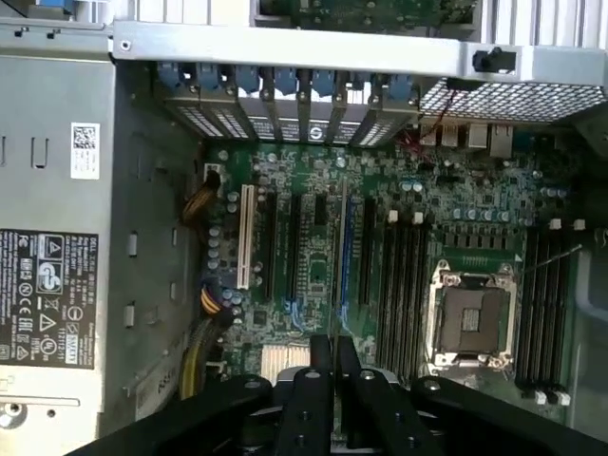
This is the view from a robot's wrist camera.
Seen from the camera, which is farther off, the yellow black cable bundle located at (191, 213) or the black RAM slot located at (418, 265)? Of the yellow black cable bundle located at (191, 213) and the black RAM slot located at (418, 265), the more distant from the viewpoint is the black RAM slot.
